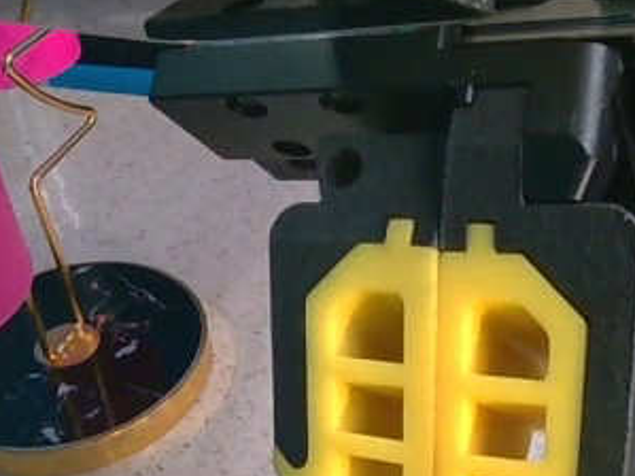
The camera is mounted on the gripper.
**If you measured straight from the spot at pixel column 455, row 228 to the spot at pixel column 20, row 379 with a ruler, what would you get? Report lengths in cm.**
about 38.4 cm

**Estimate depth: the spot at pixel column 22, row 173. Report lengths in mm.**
about 664 mm

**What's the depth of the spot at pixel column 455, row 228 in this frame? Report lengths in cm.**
about 10.9 cm

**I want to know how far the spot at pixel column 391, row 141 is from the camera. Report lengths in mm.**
about 117 mm

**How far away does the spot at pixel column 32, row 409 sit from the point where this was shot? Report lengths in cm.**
about 42.3 cm

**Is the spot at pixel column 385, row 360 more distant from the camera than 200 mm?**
no

